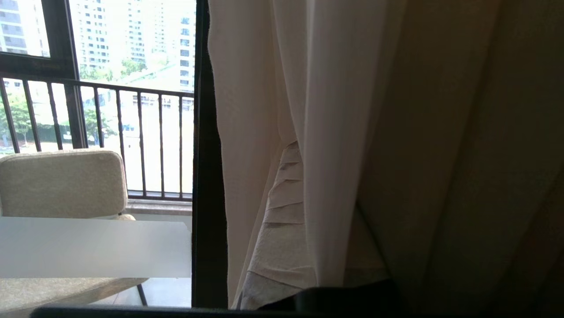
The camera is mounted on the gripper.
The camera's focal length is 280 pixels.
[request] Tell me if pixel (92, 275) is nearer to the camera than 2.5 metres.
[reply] yes
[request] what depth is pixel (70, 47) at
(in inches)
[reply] approx. 66.0 inches
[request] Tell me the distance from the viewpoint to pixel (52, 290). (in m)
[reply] approx. 1.173 metres
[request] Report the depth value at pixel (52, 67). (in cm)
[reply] approx. 169.9 centimetres
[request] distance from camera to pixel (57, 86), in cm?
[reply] approx. 172.6 centimetres
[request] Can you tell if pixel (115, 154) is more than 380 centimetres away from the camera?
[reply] no
